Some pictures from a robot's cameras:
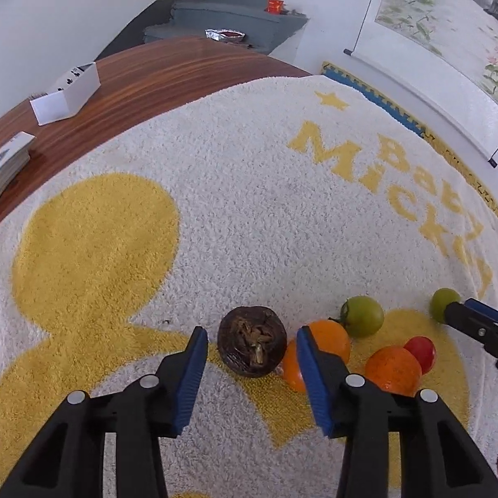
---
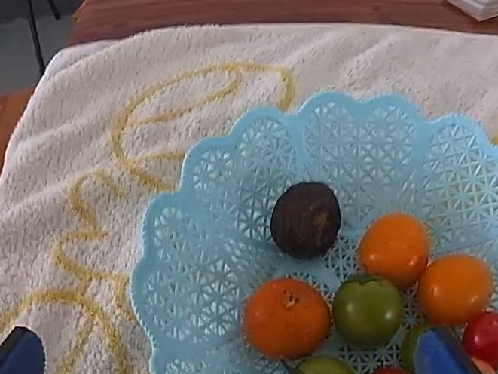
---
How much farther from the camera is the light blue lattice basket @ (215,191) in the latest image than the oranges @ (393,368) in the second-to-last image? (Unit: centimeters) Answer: 11.7 cm.
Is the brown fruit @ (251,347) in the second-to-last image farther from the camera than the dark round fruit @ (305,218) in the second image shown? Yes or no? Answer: No.
